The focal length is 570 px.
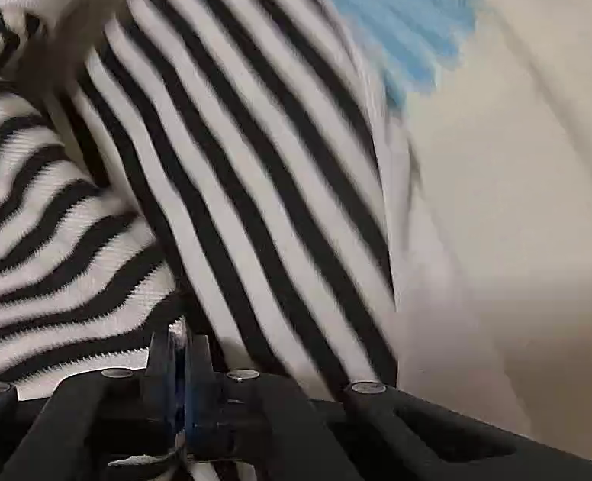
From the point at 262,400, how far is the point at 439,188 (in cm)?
13.1

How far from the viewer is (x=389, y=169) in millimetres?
206

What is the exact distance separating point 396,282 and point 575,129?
9.0 cm

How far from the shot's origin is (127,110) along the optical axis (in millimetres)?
231

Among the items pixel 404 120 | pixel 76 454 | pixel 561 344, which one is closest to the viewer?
pixel 76 454

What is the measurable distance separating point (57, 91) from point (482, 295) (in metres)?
0.202

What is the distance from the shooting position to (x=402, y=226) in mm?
201

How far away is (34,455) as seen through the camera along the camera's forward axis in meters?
0.065

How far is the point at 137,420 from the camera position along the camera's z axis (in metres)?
0.088

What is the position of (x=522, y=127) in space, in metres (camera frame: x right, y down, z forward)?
(0.086, -0.040, 0.200)

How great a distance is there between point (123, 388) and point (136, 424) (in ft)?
0.033

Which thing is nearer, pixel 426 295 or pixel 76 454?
pixel 76 454

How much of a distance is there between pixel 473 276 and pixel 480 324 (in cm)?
1.7

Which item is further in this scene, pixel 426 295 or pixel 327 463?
pixel 426 295

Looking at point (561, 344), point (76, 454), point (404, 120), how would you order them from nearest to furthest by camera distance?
point (76, 454)
point (561, 344)
point (404, 120)

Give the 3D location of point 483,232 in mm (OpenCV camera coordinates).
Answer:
(66, -2, 194)

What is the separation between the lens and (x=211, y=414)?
0.092 meters

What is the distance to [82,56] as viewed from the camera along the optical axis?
0.244 m

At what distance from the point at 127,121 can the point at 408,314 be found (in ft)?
0.452

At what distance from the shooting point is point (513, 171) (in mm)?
197

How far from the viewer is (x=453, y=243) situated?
0.196m

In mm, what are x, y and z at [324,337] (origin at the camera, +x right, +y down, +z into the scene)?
(10, 33, 194)

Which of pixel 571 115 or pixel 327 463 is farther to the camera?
pixel 571 115
